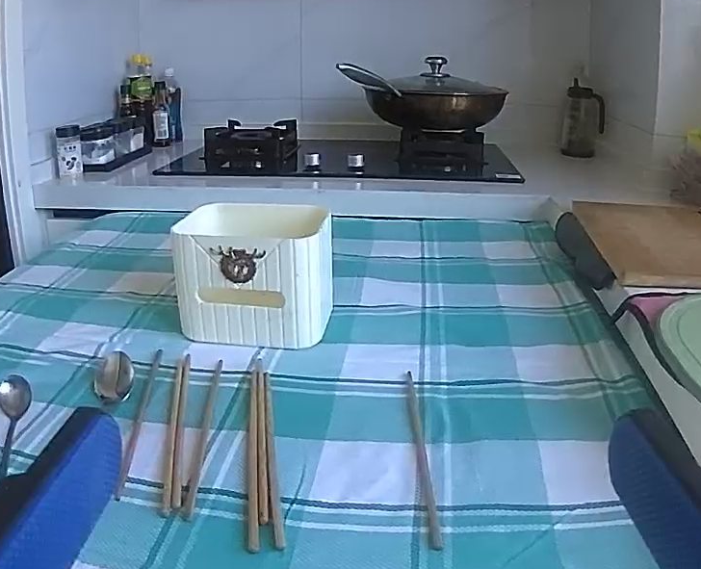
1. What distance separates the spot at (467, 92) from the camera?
44.7 in
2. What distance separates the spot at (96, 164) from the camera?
47.7 in
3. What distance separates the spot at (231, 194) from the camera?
41.8 in
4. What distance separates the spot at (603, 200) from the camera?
38.3 in
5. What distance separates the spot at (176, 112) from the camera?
60.9 in
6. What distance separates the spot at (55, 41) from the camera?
43.8 in
